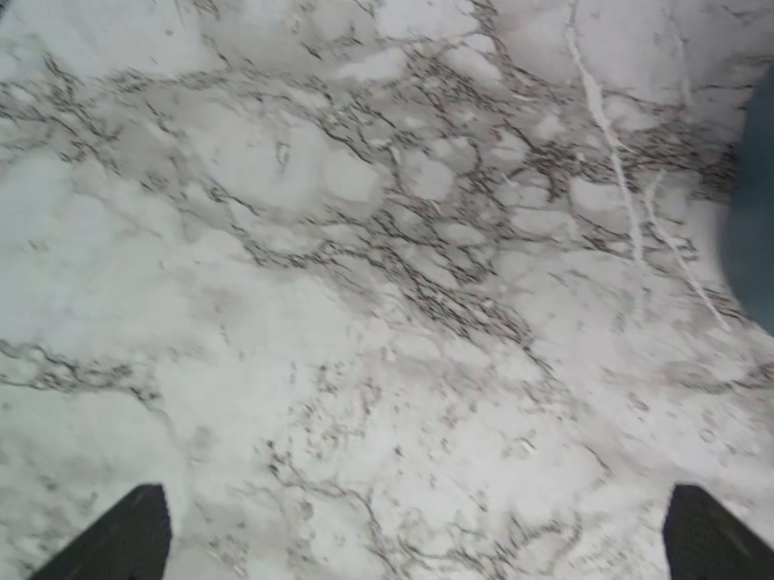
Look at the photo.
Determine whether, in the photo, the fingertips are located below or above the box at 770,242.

The fingertips appear below the box at 770,242 in the photo.

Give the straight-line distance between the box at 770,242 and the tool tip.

Estimated at 0.168 m.

